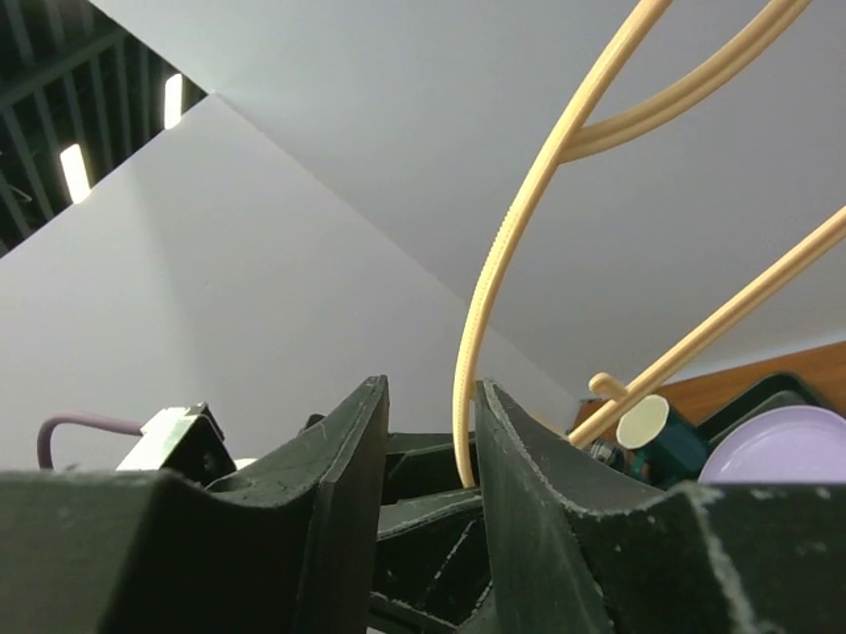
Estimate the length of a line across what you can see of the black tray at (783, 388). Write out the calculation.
Real size ≈ 14.2 cm
Edges: (701, 424), (812, 388)
Size in pixels = √((812 − 701)² + (424 − 388)²) = 117 px
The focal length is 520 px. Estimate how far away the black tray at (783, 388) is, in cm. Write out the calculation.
Depth = focal length × real size / size in pixels = 520 × 14.2 / 117 = 63.1 cm
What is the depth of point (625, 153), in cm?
63.1
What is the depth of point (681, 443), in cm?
66.2
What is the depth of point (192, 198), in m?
0.846
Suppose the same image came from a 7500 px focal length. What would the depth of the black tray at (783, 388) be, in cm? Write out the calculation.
Depth = focal length × real size / size in pixels = 7500 × 14.2 / 117 = 910.3 cm
